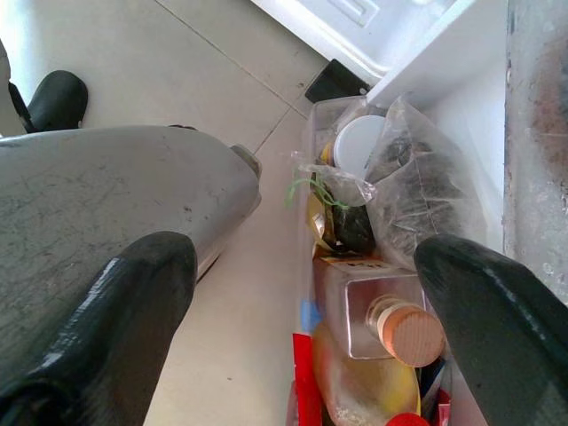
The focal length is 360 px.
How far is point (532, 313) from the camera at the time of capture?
0.06 meters

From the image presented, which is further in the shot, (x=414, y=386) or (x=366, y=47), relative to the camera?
(x=366, y=47)

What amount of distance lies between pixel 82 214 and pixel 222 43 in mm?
533

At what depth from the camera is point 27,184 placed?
90 mm

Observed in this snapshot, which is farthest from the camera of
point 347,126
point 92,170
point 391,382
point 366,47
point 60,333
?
point 366,47

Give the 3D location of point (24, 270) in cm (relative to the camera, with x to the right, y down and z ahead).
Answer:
(-6.0, 1.4, 8.1)

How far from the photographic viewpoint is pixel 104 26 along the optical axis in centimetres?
55.2

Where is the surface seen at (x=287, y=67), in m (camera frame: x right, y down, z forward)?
(0.002, -0.224, 0.560)

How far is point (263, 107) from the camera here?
562 mm

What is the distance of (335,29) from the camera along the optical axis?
50.9 centimetres

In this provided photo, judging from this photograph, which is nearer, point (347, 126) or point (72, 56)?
point (347, 126)

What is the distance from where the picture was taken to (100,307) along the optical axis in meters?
0.06

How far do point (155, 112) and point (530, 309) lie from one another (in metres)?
0.57

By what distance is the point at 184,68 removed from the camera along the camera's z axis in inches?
21.95

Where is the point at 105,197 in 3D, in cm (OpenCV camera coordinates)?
(-5.4, -0.4, 10.7)

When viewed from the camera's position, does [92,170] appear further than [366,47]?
No

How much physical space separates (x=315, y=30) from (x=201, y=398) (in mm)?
587

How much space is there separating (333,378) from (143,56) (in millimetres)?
530

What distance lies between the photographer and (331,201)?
0.37 metres

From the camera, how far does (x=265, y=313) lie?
0.56 metres

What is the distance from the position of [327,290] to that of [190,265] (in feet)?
0.82

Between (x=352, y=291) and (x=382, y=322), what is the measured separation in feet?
0.13

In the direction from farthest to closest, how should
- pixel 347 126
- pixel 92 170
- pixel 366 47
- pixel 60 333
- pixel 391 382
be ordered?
pixel 366 47
pixel 347 126
pixel 391 382
pixel 92 170
pixel 60 333
